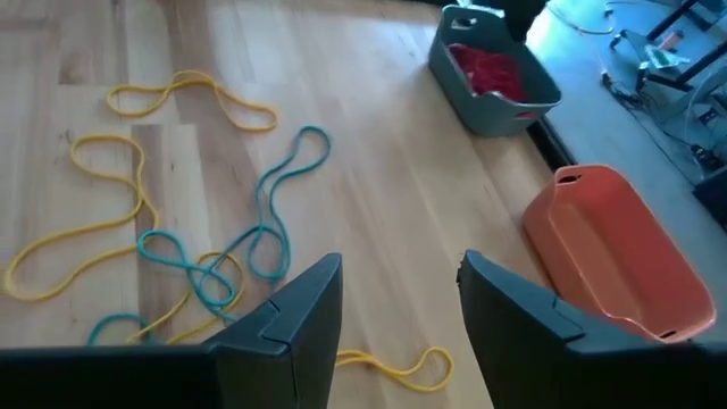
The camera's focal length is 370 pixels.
Q1. Does the teal basket at [493, 115] have to be shifted right or left in the frame to come in line with the gripper?
A1. Left.

Q2. Could you work out how the orange basket at [621, 274] must move to reach the teal basket at [493, 115], in terms of the camera's left/right, up/down and forward/back? Measure in meters.
A2. Left: 0.118 m, up: 0.159 m, forward: 0.021 m.

